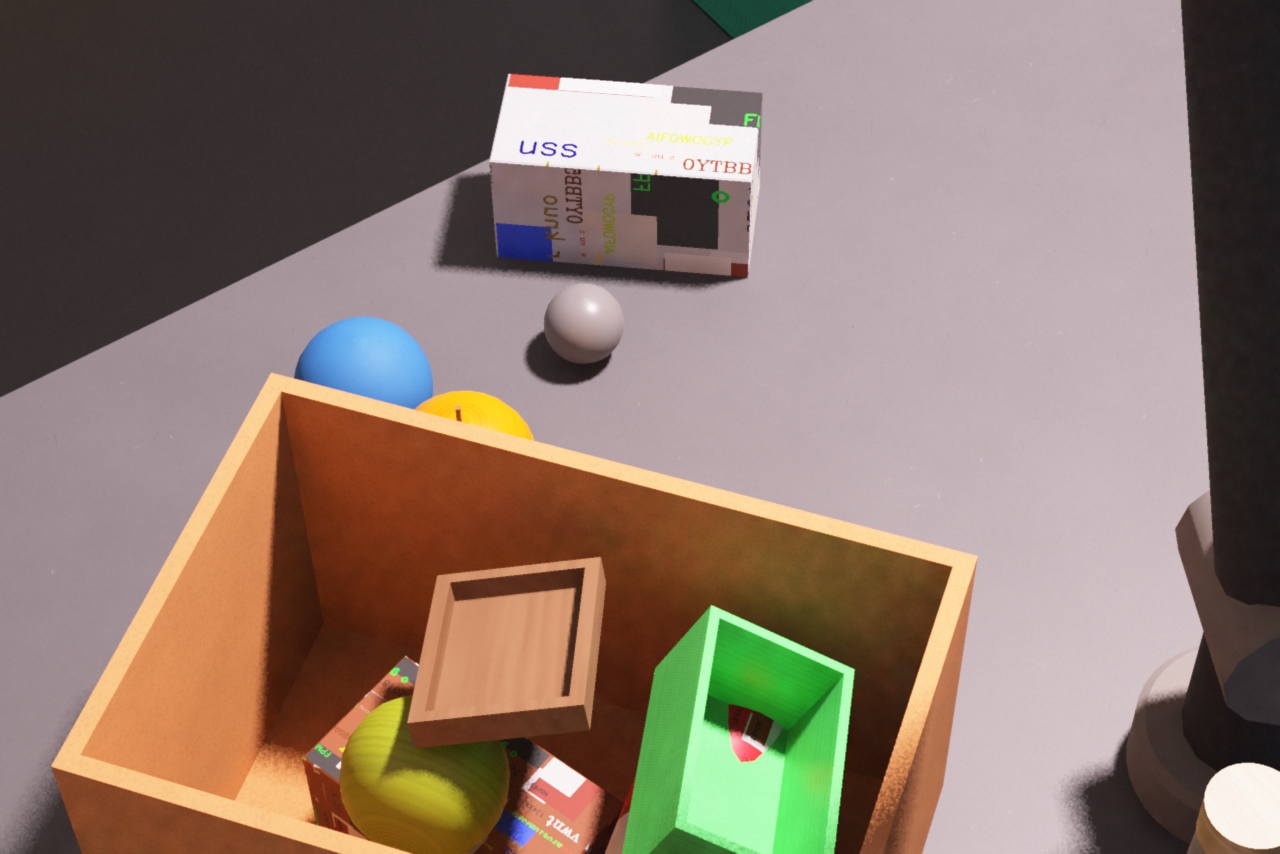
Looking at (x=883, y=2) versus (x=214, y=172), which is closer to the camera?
(x=883, y=2)

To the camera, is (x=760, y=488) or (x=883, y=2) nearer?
(x=760, y=488)

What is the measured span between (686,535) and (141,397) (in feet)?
1.186

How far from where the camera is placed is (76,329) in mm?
2390

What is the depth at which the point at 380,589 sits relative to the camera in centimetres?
116.3

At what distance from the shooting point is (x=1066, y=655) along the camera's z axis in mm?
1190

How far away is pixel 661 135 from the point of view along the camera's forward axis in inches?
51.36

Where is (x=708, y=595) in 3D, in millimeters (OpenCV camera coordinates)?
(28, 70, 1082)

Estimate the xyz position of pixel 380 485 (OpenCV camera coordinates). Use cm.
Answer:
(-11.0, 2.5, 110.1)

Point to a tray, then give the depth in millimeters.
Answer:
(509,654), 1028 millimeters

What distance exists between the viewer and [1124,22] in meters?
1.458

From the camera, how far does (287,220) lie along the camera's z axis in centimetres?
247.4

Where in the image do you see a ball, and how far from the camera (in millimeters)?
(583, 323), 1274 millimeters

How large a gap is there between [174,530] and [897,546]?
0.391 meters

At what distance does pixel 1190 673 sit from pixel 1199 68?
0.412m

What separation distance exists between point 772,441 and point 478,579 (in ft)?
0.835

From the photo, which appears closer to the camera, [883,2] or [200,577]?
[200,577]

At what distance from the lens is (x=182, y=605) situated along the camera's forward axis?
1.025 meters

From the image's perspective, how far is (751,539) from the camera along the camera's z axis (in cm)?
104.3
